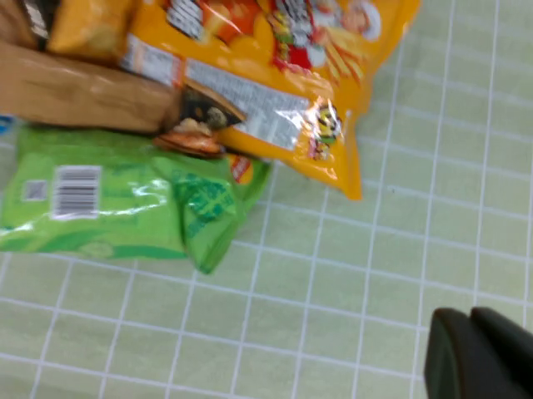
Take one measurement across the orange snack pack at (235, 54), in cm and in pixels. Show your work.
True size ≈ 20.2 cm
Edges: (133, 23), (370, 95)
Size in the image = sqrt((370 - 133)^2 + (95 - 23)^2) = 248 px
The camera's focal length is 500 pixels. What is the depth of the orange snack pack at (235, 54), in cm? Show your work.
Distance from the camera = focal length * true size / size in the image = 500 * 20.2 / 248 = 40.7 cm
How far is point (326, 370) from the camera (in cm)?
42.4
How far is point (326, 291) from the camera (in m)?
0.44
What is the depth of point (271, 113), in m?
0.41
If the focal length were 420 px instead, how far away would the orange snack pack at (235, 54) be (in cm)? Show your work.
Distance from the camera = focal length * true size / size in the image = 420 * 20.2 / 248 = 34.2 cm
